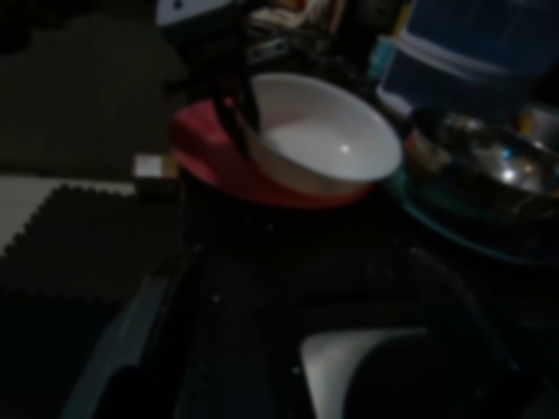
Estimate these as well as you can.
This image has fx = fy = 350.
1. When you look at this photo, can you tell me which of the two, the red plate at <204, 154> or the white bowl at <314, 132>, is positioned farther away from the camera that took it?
The white bowl
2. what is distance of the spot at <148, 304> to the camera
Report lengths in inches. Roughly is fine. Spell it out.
Three inches
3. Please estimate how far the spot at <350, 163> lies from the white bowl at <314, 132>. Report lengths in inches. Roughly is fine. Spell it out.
Two inches
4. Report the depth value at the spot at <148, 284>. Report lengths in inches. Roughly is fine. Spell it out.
Three inches
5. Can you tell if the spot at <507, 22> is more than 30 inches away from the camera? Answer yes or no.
No
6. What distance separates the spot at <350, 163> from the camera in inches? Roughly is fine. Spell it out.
Fifteen inches
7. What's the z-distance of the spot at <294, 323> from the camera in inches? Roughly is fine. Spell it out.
Nine inches
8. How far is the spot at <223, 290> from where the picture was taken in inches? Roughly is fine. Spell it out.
Nine inches
